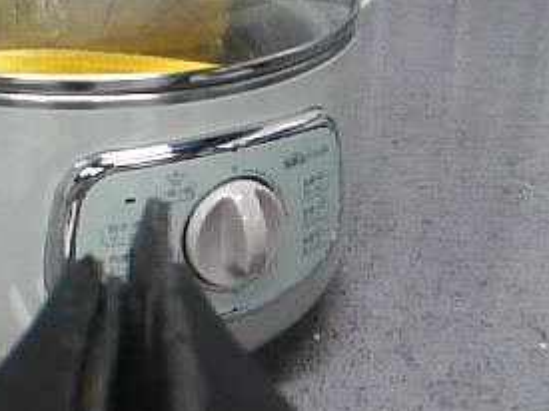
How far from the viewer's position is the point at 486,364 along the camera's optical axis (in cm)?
43.6

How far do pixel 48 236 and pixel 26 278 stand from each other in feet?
0.062

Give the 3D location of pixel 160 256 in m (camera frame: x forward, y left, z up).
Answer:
(0.117, 0.013, -0.006)

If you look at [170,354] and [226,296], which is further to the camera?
[226,296]

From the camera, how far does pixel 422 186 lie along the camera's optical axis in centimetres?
57.5

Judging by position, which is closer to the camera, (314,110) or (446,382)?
(314,110)

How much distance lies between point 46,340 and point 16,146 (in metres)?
0.231

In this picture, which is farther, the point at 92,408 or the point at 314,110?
the point at 314,110

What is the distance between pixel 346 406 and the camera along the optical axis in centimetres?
40.3

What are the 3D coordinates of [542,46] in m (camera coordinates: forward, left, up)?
(0.803, -0.209, 0.126)

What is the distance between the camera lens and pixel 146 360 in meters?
0.103

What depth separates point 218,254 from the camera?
1.122ft

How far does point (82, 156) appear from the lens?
0.317m

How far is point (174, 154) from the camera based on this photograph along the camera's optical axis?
326mm

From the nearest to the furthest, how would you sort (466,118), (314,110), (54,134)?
(54,134)
(314,110)
(466,118)

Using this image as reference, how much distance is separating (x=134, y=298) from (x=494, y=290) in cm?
38.8

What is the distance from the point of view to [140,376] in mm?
105

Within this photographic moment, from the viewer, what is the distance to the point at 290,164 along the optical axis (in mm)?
354

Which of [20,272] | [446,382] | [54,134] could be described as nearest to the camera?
[54,134]

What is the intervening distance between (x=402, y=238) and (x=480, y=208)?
0.060m

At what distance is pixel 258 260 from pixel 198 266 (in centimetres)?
2.1

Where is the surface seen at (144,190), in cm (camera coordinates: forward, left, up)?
(32.5, 4.3, 0.5)

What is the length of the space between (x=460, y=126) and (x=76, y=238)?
382mm
